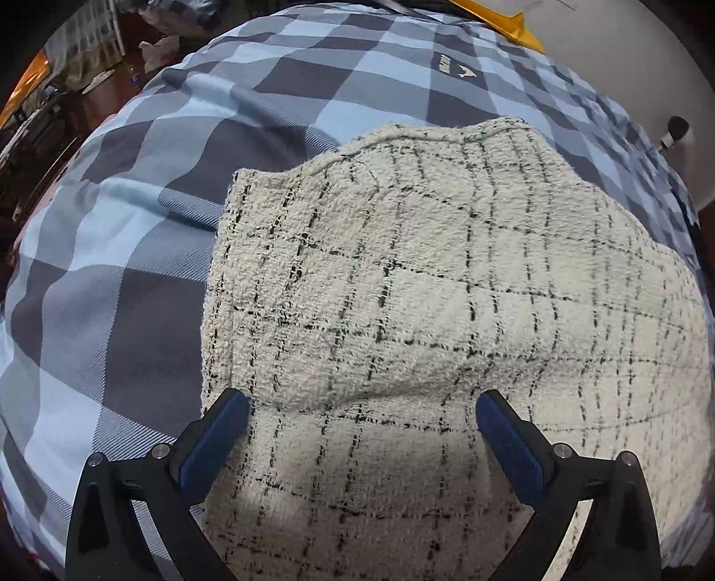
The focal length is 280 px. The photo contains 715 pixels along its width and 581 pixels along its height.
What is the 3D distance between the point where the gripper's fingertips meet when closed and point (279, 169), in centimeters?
12.2

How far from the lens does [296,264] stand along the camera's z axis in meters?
0.11

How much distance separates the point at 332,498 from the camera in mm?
94

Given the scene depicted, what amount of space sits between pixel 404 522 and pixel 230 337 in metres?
0.11

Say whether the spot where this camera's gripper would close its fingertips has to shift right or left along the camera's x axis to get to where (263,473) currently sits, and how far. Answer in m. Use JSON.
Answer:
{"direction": "left", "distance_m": 0.040}

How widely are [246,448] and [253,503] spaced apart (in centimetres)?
2.5

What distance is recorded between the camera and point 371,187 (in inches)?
4.93

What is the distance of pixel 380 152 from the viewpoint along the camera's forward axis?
0.13 metres

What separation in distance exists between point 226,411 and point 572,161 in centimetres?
36.6

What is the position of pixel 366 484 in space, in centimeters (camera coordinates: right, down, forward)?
(0.2, 7.2, 9.8)

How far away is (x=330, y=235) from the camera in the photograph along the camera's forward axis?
0.385 ft

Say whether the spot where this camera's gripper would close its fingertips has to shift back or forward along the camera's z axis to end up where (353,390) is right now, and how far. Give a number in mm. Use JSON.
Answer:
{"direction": "back", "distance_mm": 22}

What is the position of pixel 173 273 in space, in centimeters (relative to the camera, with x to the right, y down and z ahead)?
(-9.2, -1.8, 11.1)

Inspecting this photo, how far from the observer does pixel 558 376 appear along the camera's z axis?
0.386ft

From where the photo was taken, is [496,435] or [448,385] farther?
[448,385]

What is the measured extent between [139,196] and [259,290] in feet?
0.38

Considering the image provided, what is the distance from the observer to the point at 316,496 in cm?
9.4

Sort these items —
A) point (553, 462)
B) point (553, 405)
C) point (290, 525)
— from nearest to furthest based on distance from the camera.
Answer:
point (553, 462) → point (290, 525) → point (553, 405)

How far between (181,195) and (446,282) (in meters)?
0.15

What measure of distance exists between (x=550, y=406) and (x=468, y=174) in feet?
0.44

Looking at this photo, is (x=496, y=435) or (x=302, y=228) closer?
(x=496, y=435)

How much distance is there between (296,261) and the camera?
4.42 inches

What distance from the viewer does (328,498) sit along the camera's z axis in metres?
0.09

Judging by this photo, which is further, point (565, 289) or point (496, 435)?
point (565, 289)

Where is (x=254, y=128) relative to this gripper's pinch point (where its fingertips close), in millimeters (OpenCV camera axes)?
(-71, -155, 12)

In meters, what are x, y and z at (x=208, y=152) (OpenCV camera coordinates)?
(-0.097, -0.100, 0.133)

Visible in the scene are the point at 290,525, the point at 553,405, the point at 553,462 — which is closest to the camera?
the point at 553,462
